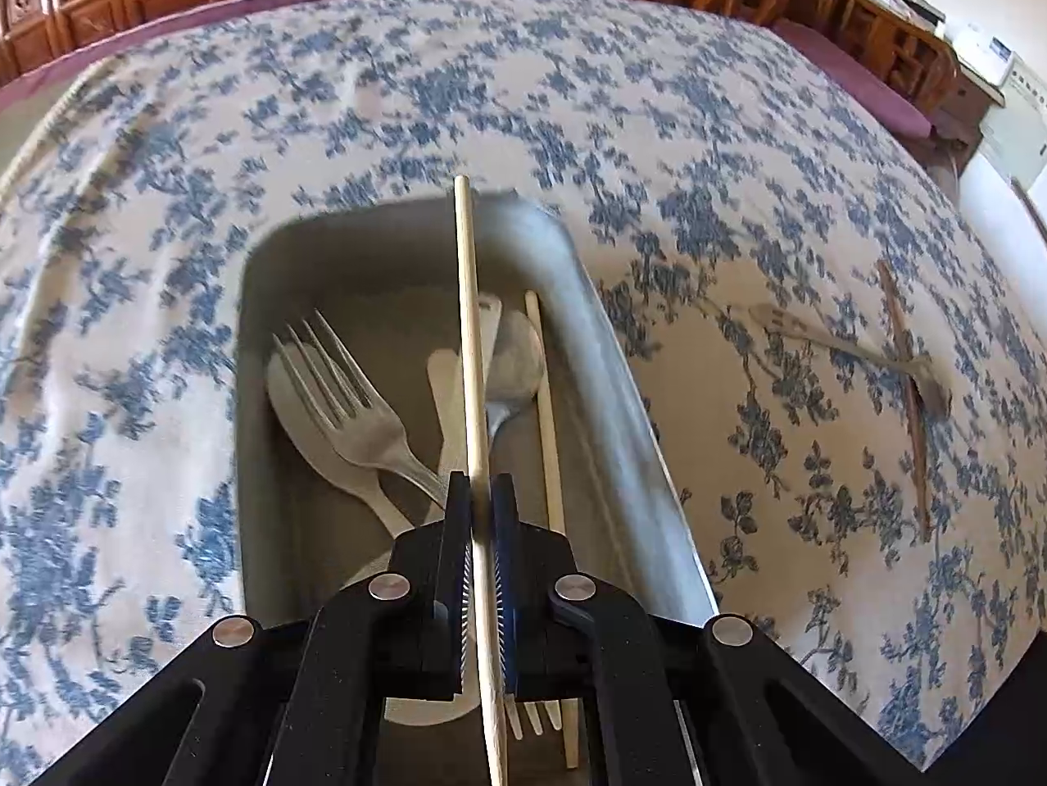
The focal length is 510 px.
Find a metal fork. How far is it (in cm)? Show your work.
Location: (366, 433)
Endpoints: (329, 443), (386, 402)
Size in the image = sqrt((386 - 329)^2 + (443 - 402)^2) = 70 px
True size: about 2.6 cm
Depth = focal length * true size / size in the image = 510 * 2.6 / 70 = 18.9 cm
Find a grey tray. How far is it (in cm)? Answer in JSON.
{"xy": [380, 270], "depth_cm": 21.0}
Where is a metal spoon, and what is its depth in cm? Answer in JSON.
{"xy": [771, 318], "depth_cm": 24.0}
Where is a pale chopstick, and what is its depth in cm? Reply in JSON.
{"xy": [530, 299], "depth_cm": 22.4}
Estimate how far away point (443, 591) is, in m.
0.08
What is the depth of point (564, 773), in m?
0.13
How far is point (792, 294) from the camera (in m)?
0.25
